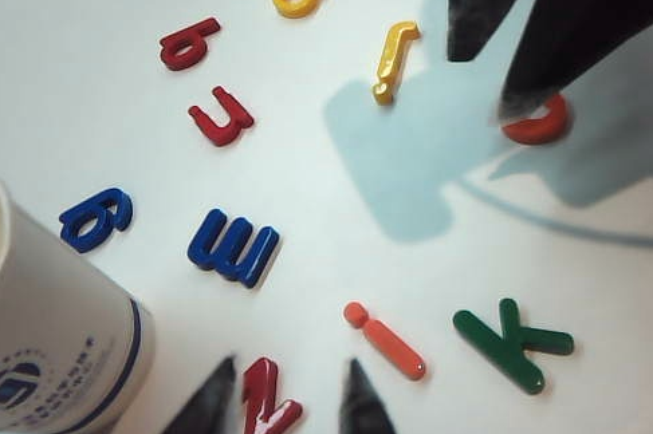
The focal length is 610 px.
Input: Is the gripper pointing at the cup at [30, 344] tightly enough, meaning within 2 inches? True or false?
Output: False
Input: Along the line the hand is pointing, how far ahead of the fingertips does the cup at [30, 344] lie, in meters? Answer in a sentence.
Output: The gripper's remaining advance to be level with the cup at [30, 344] is 0.053 meters.
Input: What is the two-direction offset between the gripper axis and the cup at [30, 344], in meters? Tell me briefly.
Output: Move the gripper 0.078 meters left and 0.050 meters down.
